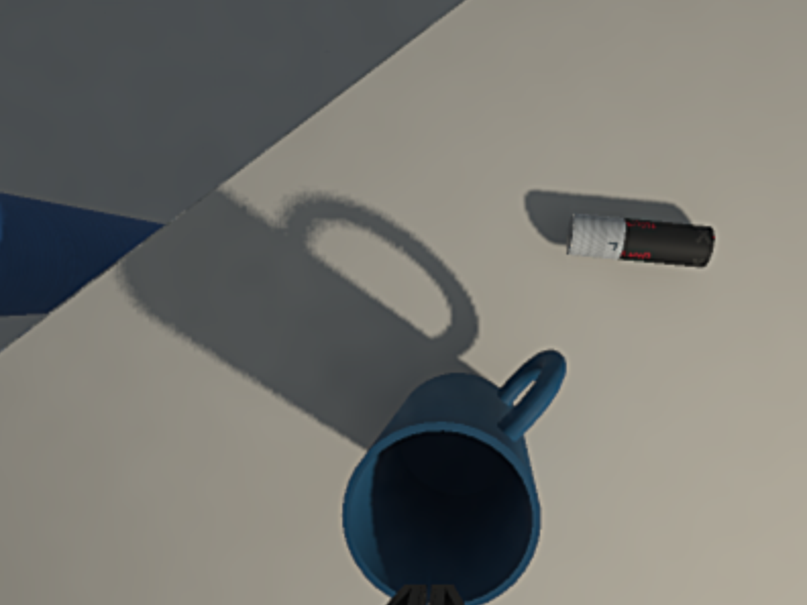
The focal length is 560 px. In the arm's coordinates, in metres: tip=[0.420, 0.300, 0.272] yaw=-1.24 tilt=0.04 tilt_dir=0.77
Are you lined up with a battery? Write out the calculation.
Battery: at (640, 241)
Where the gripper would land: (468, 396)
Gap right in the picture ≈ 0.085 m
Gap up in the picture ≈ 0.082 m
Picture right, in the arm's axes = (cos(yaw), sin(yaw)) = (cos(-1.24), sin(-1.24)) = (0.325, -0.946)
Picture up, in the arm's axes = (-sin(yaw), cos(yaw)) = (0.946, 0.325)
Move = gap right × picture right + gap up × picture up = 0.085 × (0.325, -0.946) + 0.082 × (0.946, 0.325) = (0.105, -0.054) m
Goal = tip + move = (0.420, 0.300) + (0.105, -0.054) = (0.525, 0.246) m
Length of the move = √(0.105² + (-0.054)²) = 0.118 m
Lined up (within 0.02 m)? 0.118 ≥ 0.02, so no
